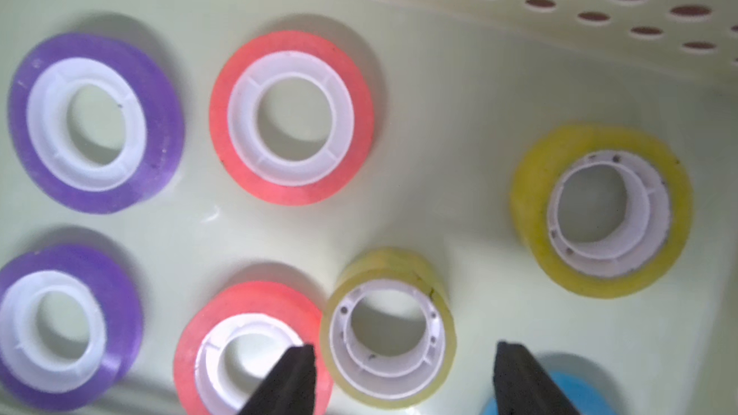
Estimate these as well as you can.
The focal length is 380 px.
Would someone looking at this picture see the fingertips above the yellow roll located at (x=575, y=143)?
no
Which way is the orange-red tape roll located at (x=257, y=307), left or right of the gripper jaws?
left
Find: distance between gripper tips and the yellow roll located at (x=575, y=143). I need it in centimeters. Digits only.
7.9
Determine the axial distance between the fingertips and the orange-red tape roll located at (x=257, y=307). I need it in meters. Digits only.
0.035
